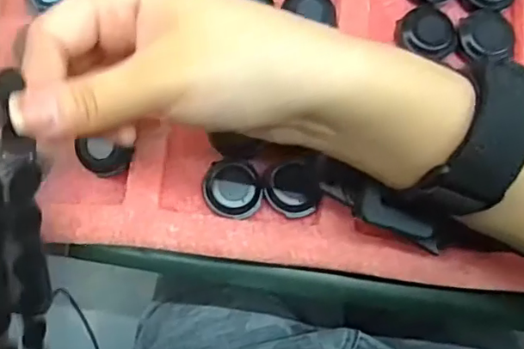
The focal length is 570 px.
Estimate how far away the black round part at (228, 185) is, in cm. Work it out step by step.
Opposite edges: (202, 189), (262, 189)
Physical span ≈ 3.0 cm
Span in pixels = 262 − 202 = 60 px
Depth = focal length × physical span ÷ span in pixels = 570 × 3.0 ÷ 60 = 28.5 cm
